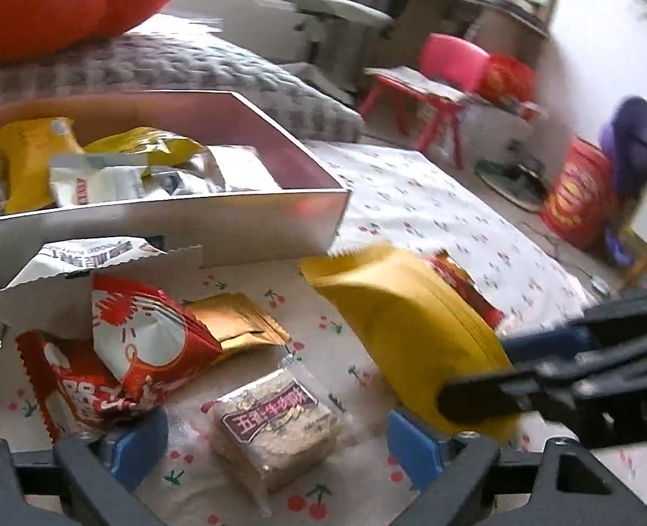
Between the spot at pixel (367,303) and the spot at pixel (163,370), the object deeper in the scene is the spot at pixel (367,303).
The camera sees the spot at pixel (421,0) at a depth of 197.6 centimetres.
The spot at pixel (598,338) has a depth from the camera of 17.0 centimetres.
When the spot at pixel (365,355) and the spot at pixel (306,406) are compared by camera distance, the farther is the spot at pixel (365,355).
